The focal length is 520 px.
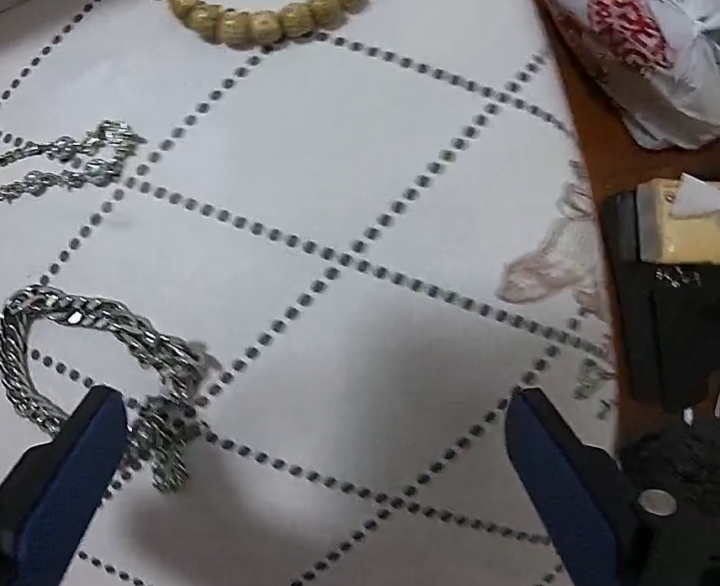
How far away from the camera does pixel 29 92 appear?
0.130 m

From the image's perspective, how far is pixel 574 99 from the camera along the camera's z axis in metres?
0.581

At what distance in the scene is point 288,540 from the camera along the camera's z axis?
0.440ft

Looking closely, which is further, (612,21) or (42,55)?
(612,21)

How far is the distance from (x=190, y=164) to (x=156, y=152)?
0.011m

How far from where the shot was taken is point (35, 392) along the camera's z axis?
13.0 centimetres

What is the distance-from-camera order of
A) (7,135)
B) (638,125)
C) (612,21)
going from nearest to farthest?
(7,135) → (612,21) → (638,125)

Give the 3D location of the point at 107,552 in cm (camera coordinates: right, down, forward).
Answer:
(-7.5, 8.2, 13.2)

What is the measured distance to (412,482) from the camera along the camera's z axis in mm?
135

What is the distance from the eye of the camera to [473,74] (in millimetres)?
135

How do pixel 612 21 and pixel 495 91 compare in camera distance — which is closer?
pixel 495 91

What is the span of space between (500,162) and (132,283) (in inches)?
4.17

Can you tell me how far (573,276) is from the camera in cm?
13.7

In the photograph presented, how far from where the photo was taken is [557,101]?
0.451ft

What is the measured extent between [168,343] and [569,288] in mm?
110

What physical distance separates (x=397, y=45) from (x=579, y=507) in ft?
0.403

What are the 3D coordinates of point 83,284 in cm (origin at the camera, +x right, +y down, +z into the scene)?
(-7.7, -0.1, 13.1)
